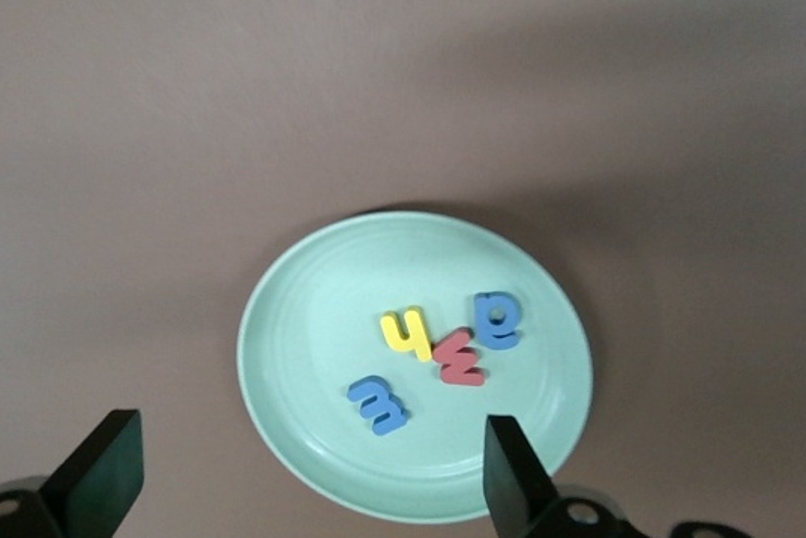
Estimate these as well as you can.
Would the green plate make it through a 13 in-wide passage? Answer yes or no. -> Yes.
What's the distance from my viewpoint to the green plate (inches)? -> Around 14.0 in.
